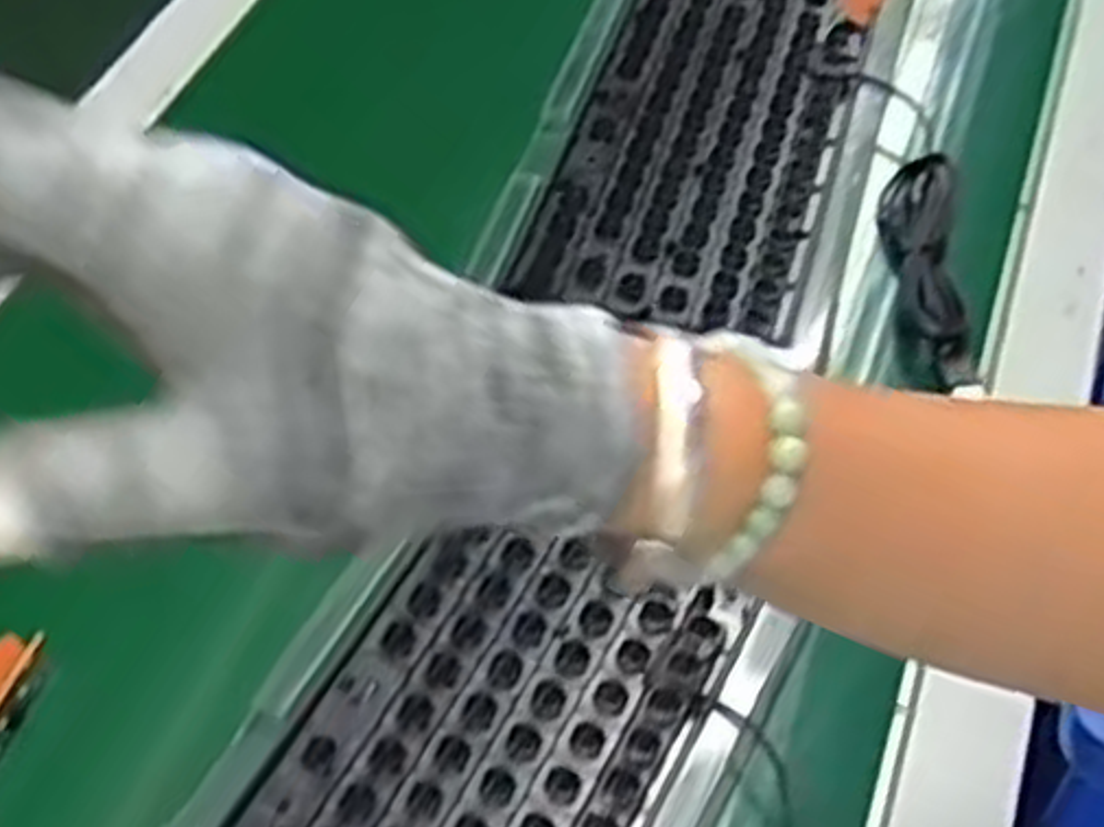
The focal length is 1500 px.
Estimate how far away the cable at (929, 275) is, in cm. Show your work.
Opposite edges: (912, 159), (941, 393)
Physical size ≈ 10.3 cm
Size in pixels = √((941 − 912)² + (393 − 159)²) = 236 px
Distance = focal length × physical size / size in pixels = 1500 × 10.3 / 236 = 65.5 cm
